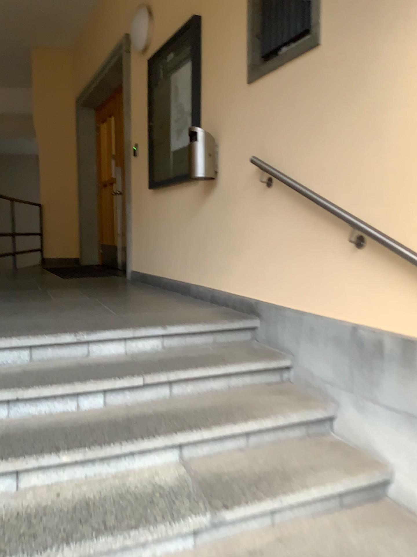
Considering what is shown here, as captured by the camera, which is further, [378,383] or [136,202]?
[136,202]

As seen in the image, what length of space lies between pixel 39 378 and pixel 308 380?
1.27m

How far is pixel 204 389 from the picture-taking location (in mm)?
2180

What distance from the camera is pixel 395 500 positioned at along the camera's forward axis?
5.88 feet

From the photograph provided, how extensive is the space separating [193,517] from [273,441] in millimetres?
583

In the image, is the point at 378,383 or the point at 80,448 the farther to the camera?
the point at 378,383

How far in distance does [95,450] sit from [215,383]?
26.7 inches

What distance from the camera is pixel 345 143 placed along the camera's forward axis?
2.03m

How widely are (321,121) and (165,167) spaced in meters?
2.03

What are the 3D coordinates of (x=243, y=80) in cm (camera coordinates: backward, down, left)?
(-279, -116, -22)

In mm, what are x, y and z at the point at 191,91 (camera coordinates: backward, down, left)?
(-3430, -1348, 123)

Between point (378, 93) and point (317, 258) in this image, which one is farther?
point (317, 258)

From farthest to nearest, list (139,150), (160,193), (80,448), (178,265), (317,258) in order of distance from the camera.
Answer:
1. (139,150)
2. (160,193)
3. (178,265)
4. (317,258)
5. (80,448)

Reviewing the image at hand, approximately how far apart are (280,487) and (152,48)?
13.0ft

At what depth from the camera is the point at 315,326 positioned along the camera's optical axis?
86.5 inches

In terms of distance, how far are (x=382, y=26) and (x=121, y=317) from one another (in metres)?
1.92

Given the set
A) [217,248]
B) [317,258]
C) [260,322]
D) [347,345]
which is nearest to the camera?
[347,345]

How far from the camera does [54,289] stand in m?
3.86

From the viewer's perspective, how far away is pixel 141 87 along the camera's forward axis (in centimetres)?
462

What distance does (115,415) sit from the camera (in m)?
1.96

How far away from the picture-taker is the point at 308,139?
2.27 metres

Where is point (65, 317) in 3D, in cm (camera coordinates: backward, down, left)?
(-266, 26, 82)

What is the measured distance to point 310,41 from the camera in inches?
88.0
